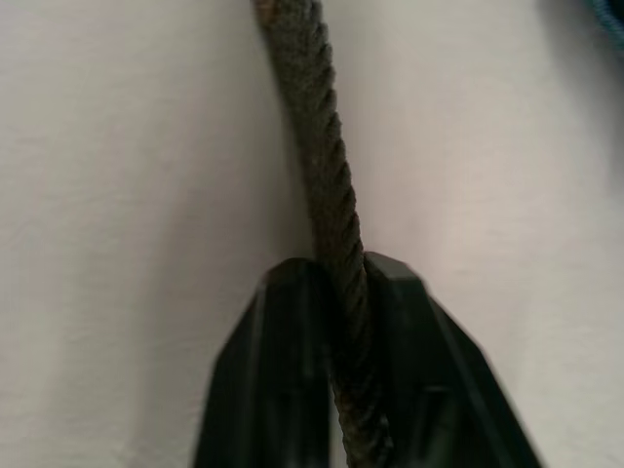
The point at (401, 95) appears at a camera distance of 10.4 centimeters.
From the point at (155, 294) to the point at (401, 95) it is 8.3 centimeters.
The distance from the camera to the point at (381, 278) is 7.4 centimeters.
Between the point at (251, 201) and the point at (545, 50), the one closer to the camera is the point at (251, 201).
